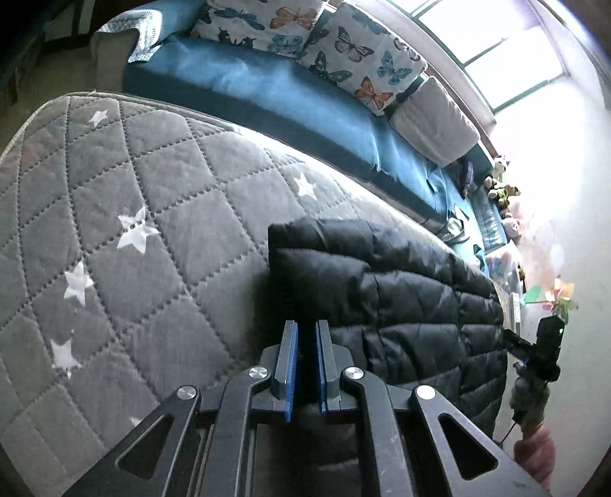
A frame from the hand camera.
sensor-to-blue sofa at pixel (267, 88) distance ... 743 millimetres.
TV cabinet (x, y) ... Not in frame.
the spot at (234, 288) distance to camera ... 150 millimetres.
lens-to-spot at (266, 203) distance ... 182 millimetres.
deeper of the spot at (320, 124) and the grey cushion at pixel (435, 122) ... The grey cushion at pixel (435, 122).
